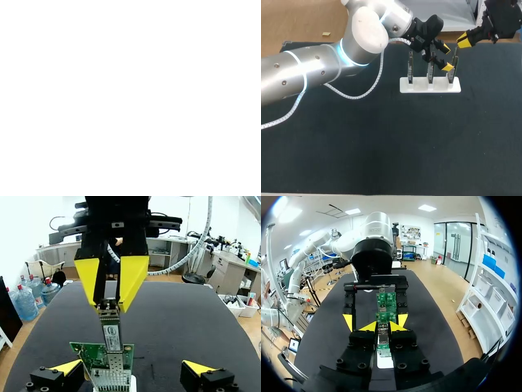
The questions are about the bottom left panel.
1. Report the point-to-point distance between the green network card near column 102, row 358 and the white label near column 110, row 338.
About 0.04 metres.
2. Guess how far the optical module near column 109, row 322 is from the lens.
Looks like 0.10 metres.
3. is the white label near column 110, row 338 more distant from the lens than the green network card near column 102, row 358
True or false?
False.
